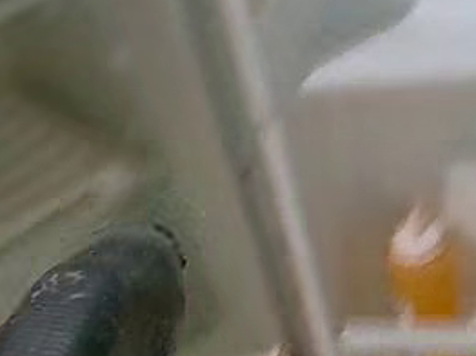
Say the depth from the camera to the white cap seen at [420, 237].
About 54.7 cm.
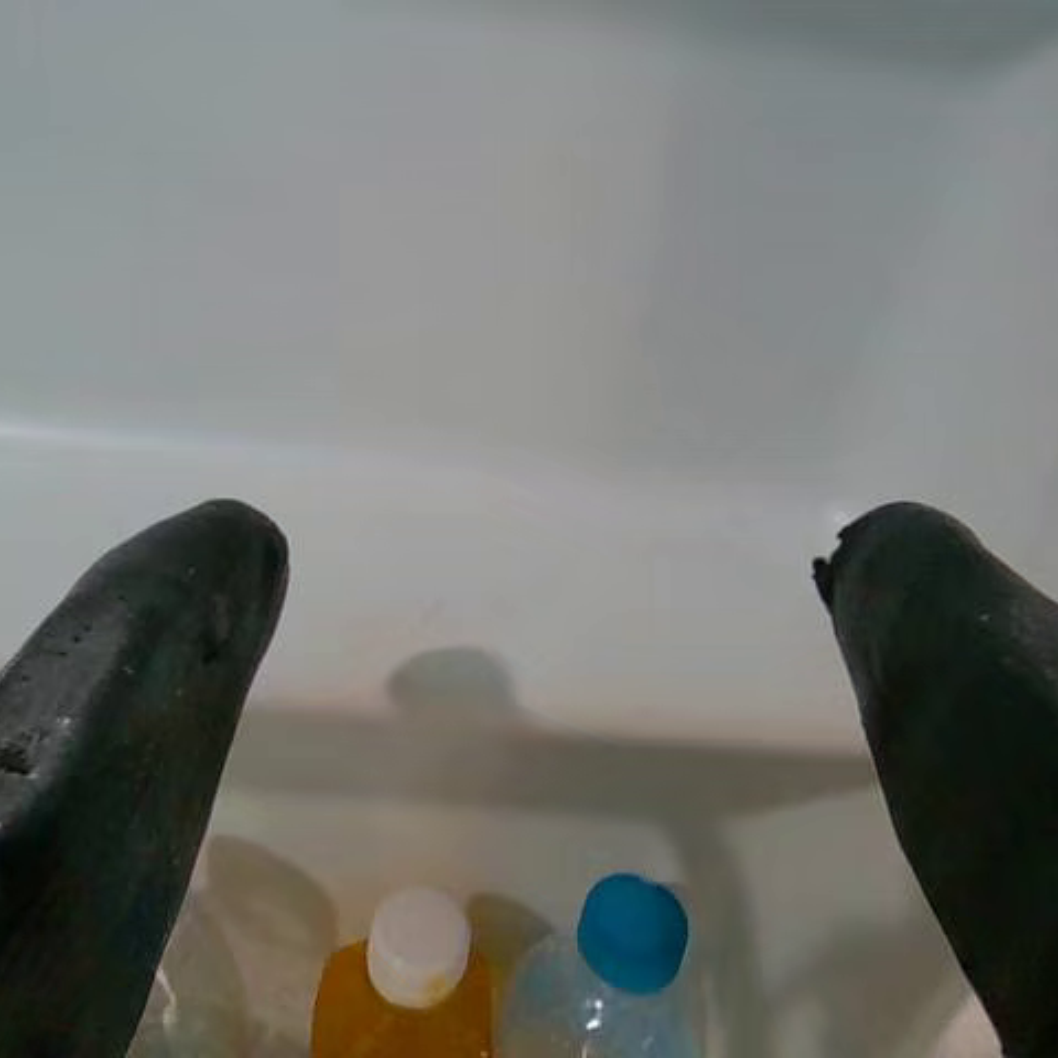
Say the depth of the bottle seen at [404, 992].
About 25.6 cm.
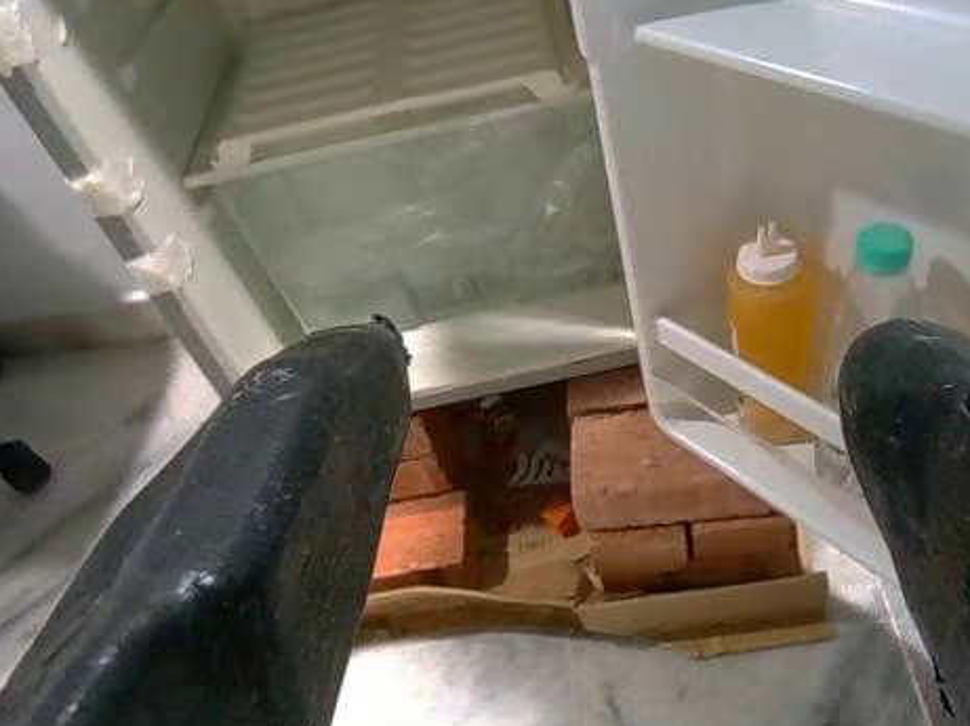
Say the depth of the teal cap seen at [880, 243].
About 47.3 cm.
